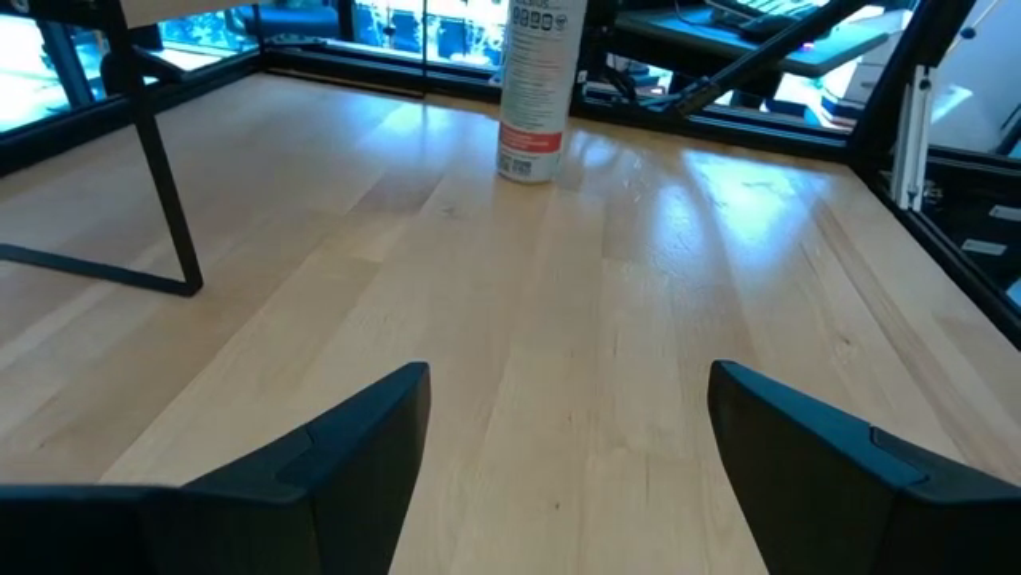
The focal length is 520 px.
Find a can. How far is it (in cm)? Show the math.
Location: (540, 130)
Opposite edges: (503, 83), (570, 93)
Span in the image = √((570 - 503)² + (93 - 83)²) = 68 px
Actual span ≈ 5.4 cm
Distance = focal length × actual span / span in the image = 520 × 5.4 / 68 = 41.3 cm
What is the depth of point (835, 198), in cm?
51.7
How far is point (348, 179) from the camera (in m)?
0.425
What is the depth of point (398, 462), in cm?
8.7
